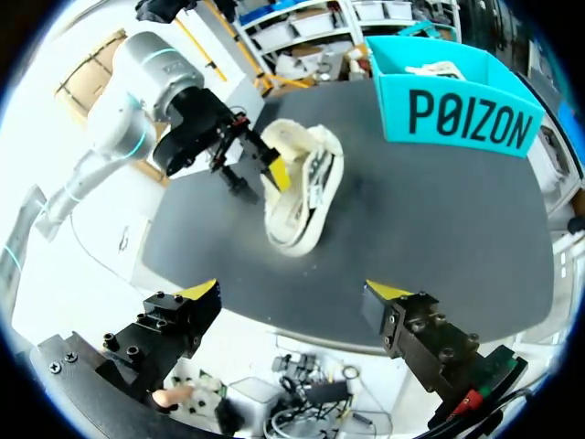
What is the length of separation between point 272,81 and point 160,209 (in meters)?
2.189

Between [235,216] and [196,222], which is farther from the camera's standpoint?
[196,222]

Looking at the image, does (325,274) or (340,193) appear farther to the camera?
(340,193)

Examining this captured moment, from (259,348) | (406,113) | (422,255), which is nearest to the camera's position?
(422,255)

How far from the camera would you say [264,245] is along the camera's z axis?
1.184 ft

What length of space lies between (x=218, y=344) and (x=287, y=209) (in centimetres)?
125.8

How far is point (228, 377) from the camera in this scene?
3.035 feet

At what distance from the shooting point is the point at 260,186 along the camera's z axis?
430mm

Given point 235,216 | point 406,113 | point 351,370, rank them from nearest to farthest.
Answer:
1. point 406,113
2. point 235,216
3. point 351,370

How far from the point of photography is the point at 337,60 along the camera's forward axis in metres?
1.311

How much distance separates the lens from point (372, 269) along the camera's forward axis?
0.872 feet

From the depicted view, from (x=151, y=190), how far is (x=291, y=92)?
1.312m

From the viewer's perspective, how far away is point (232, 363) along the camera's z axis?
3.153ft

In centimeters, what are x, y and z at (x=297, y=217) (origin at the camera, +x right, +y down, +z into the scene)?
(0.8, -0.1, 31.7)

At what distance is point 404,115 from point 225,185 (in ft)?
1.472

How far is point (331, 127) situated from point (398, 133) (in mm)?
169

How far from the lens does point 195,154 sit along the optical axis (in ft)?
0.702

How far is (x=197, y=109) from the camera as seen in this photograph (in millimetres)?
190

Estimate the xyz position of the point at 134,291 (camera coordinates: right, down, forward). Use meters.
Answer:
(-1.250, 0.585, 1.074)

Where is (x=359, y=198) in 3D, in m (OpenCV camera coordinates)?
(0.117, -0.032, 0.322)

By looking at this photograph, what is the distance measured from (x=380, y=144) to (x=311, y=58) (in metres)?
2.099

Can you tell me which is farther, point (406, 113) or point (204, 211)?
point (204, 211)

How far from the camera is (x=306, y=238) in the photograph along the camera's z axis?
29.3 centimetres
